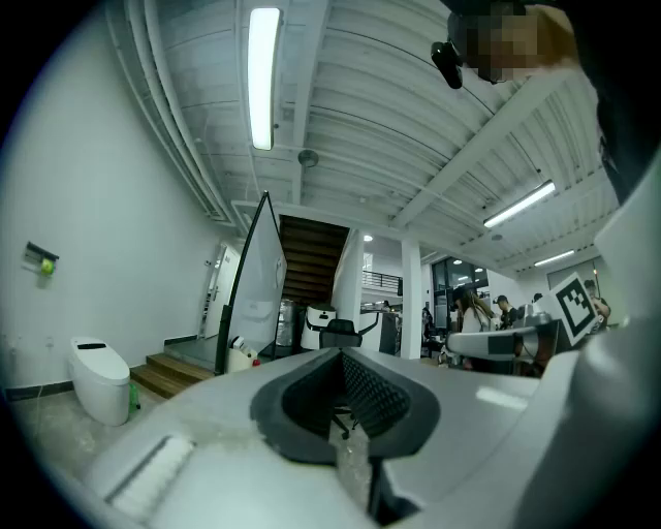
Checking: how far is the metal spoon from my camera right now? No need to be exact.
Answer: The camera can't see the metal spoon from here.
From the camera, how far is pixel (275, 253)? No need to be exact.
Answer: Pixel (275, 253) is at a depth of 1.1 metres.
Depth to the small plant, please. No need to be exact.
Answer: I can't tell, because I don't see any small plant.
The whiteboard near (263, 284) is how far from pixel (412, 243)? No need to be exact.
Answer: The actual distance between pixel (412, 243) and the whiteboard near (263, 284) is close to 2.5 metres.
Give me the range from the camera to pixel (265, 215). No need to be exact.
Answer: The depth at pixel (265, 215) is 0.8 metres.
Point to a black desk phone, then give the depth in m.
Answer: This photo doesn't show any black desk phone.
